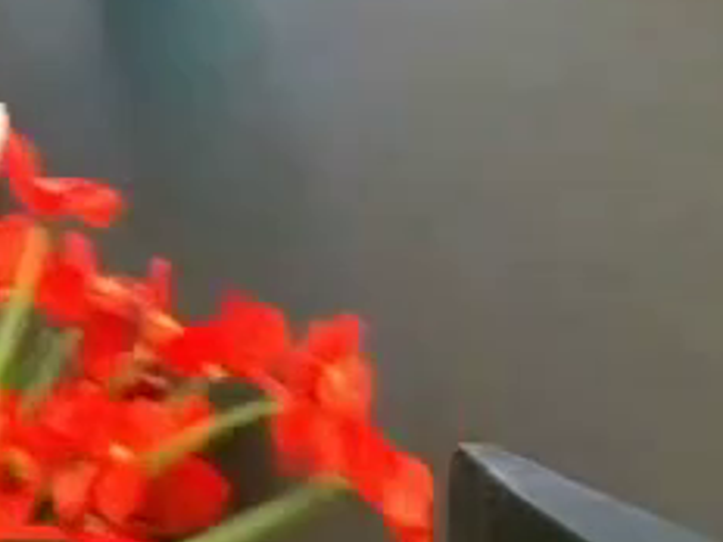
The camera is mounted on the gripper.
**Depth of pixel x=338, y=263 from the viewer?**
About 28.6 cm.

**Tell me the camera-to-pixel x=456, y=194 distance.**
About 29.5 cm.

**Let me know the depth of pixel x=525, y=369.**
About 26.2 cm.

